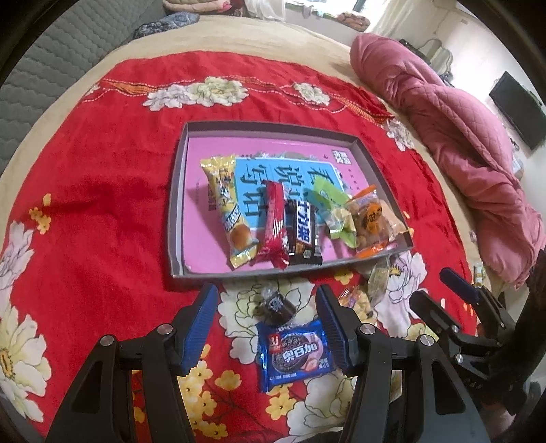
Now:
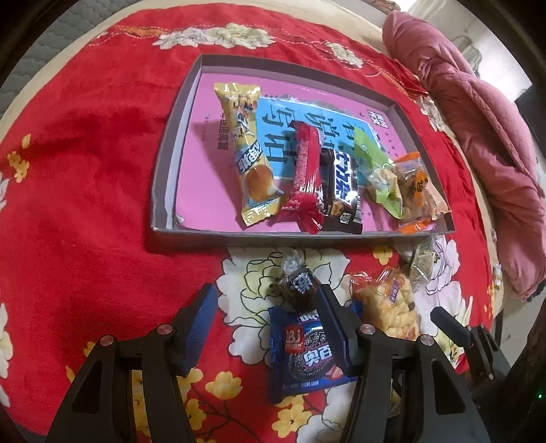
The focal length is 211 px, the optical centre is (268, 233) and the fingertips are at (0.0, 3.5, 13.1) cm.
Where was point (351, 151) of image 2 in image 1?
[314, 196]
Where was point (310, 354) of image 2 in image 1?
[287, 353]
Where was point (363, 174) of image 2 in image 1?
[322, 216]
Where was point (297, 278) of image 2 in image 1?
[271, 301]
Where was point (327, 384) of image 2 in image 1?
[303, 376]
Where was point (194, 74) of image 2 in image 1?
[183, 142]
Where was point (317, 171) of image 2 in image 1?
[283, 222]
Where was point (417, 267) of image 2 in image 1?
[373, 283]
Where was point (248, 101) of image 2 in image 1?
[226, 174]
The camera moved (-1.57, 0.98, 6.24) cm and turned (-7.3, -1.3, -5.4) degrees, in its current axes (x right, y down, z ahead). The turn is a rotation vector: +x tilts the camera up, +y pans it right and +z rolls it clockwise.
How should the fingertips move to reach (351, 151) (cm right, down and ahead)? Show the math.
Same point in image 1: (314, 196)
Lens distortion: too large to triangulate
Depth by eye: about 19.0 cm
Right of the camera: about 8.4 cm
Down from the camera: about -8.3 cm
From the fingertips = (right, down, depth) - fingertips = (8.4, -8.3, 19.0) - (0.0, 3.5, 13.1) = (8.4, -11.8, 5.9) cm
Between the fingers? no
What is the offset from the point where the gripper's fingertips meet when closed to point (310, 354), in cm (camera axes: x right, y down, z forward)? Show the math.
Same point in image 1: (287, 353)
Lens distortion: too large to triangulate
Depth by eye: about 11.9 cm
Right of the camera: about 2.7 cm
Down from the camera: about 7.9 cm
From the fingertips = (right, down, depth) - fingertips = (2.7, 7.9, 11.9) - (0.0, 3.5, 13.1) = (2.7, 4.4, -1.2) cm
Between the fingers? no
